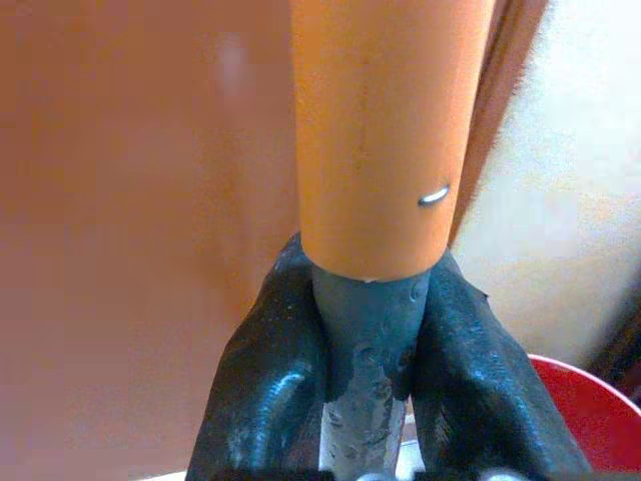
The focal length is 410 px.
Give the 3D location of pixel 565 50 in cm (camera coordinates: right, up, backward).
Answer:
(27.1, 21.4, -45.8)

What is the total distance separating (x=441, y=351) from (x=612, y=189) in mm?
669

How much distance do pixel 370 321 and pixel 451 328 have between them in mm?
13

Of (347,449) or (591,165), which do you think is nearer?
(347,449)

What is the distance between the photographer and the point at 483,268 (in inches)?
25.06

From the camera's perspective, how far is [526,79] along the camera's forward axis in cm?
46.9

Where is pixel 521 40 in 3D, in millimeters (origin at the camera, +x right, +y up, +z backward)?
(211, 215, -437)

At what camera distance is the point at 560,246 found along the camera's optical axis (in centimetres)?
64.1

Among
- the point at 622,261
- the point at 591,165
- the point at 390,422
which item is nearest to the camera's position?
the point at 390,422

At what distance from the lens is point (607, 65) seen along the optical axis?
477 mm

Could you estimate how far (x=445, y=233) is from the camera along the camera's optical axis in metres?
0.062

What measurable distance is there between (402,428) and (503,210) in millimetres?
545

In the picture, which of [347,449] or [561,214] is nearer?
[347,449]

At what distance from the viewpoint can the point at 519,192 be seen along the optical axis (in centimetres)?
56.3

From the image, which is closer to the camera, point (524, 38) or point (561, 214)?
point (524, 38)

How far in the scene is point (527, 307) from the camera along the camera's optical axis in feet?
2.347

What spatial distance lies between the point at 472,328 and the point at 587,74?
0.546m

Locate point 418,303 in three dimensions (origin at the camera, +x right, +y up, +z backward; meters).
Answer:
(0.015, -0.010, -0.067)

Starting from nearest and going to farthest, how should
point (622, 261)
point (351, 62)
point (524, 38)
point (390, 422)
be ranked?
1. point (351, 62)
2. point (390, 422)
3. point (524, 38)
4. point (622, 261)

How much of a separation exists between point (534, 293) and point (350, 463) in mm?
700

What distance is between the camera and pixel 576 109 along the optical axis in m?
0.504

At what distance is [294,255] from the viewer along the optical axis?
0.078 metres
